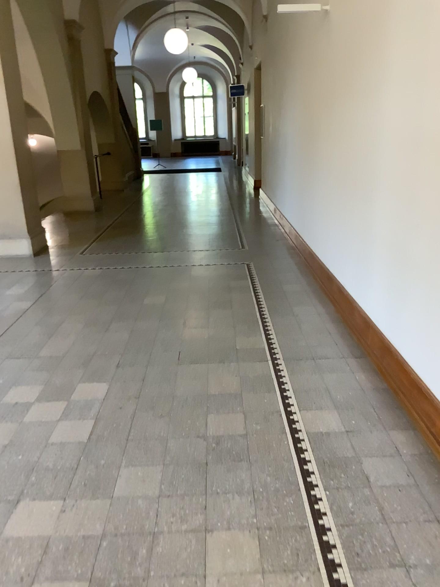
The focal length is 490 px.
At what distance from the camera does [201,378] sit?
303 cm

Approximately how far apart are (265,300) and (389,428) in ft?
6.61

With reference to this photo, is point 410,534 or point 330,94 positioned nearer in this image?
point 410,534

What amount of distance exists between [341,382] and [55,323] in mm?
2335

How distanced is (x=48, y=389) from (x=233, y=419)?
116 centimetres

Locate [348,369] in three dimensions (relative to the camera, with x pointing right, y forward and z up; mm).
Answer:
(817, 3092, -519)

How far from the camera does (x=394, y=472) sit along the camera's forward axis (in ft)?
7.07

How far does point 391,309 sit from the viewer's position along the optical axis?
2.91 meters

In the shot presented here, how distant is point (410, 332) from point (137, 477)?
1.59 metres

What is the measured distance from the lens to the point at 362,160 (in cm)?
334

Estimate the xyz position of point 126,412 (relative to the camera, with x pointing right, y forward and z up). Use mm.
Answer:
(-511, 2688, -690)

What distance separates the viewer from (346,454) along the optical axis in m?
2.29

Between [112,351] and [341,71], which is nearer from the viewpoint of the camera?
[112,351]

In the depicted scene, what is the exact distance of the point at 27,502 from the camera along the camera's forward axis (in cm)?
206

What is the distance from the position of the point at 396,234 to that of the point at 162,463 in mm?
1762

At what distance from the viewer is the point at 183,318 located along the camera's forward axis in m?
4.00

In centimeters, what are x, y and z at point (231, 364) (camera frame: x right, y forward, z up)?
(8, 320, -51)

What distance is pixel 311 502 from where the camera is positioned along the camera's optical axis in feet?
6.59

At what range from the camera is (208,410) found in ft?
8.81

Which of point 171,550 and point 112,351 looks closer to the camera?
point 171,550

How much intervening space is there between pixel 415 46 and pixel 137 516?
2.52 m

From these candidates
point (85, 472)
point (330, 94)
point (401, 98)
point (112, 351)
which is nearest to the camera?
point (85, 472)

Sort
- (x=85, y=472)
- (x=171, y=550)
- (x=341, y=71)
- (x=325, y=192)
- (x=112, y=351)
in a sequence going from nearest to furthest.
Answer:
(x=171, y=550), (x=85, y=472), (x=112, y=351), (x=341, y=71), (x=325, y=192)
